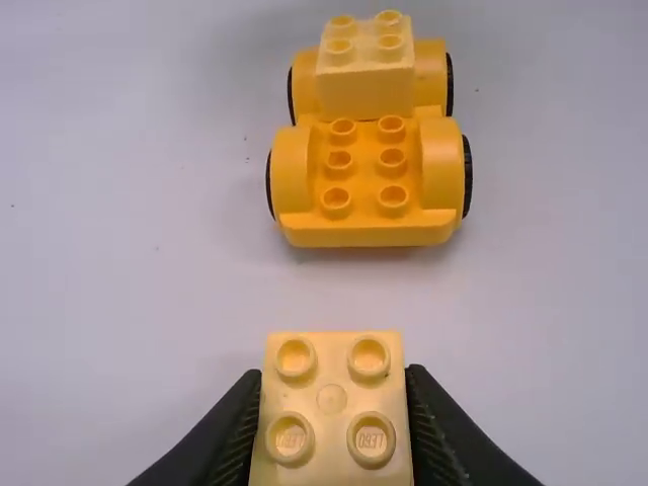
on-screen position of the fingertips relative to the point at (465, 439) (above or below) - Above
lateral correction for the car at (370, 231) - Right
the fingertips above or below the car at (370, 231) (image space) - Below
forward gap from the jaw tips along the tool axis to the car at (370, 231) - 1.3 in
